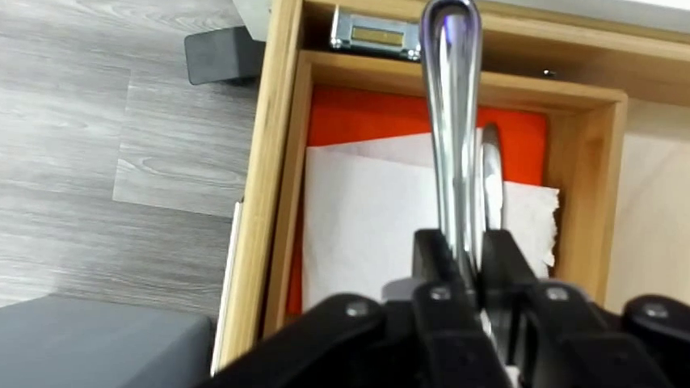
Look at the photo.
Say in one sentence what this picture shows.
A black gripper holds a shiny metal utensil above a wooden tray lined with red-orange and white material, inside an open wooden drawer.
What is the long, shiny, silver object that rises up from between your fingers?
It looks like the handle of a metal utensil.
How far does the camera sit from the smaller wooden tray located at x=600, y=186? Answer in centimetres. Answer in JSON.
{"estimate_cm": 28}
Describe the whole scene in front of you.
You are looking down into an open wooden drawer with a wooden tray in it, and your black gripper is holding a shiny metal utensil over the tray. The tray has a bright red-orange bottom partly covered by white paper-like sheets, with another silver utensil lying on top. To the left is a grey wood-look floor with a dark grey object near the top and a larger grey surface in the lower corner.
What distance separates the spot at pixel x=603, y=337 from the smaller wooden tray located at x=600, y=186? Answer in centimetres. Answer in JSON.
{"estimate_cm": 19}
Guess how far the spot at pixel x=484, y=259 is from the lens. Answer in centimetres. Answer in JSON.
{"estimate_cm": 17}
